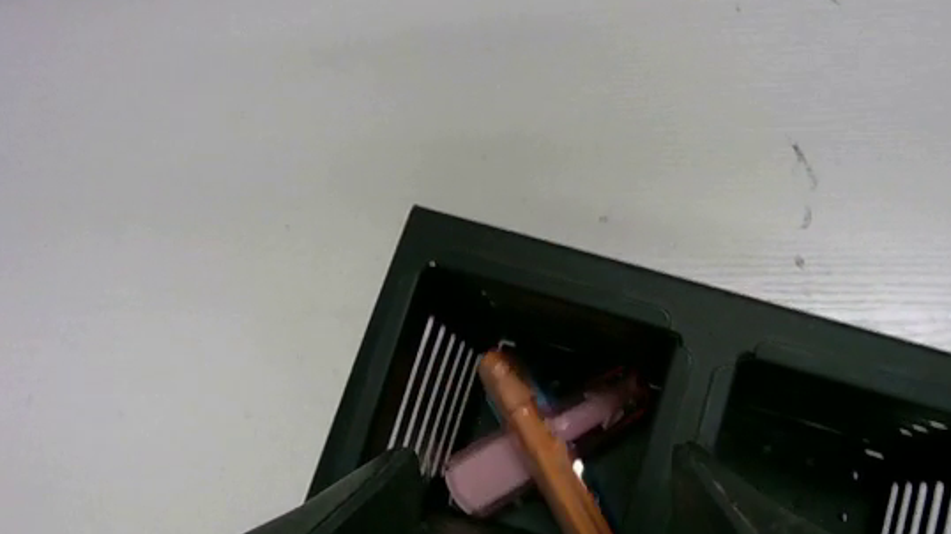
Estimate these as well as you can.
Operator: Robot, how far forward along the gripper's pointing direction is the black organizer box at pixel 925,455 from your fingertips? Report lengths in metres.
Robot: Around 0.048 m forward.
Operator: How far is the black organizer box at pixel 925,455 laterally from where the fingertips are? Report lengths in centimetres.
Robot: Best guess: 12.7 cm right.
